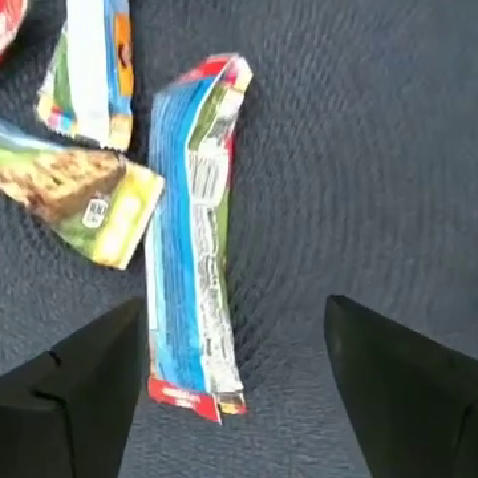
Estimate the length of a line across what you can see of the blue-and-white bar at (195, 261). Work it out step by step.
Real size ≈ 12.8 cm
Endpoints: (193, 409), (200, 64)
Size in the image = √((200 - 193)² + (409 - 64)²) = 345 px
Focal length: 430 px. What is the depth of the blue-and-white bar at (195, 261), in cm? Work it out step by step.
Distance from the camera = focal length × real size / size in the image = 430 × 12.8 / 345 = 16.0 cm
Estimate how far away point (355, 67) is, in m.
0.17
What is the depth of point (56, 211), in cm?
15.3
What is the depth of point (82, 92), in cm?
15.5
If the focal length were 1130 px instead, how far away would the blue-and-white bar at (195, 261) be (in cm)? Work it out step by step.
Distance from the camera = focal length × real size / size in the image = 1130 × 12.8 / 345 = 41.9 cm
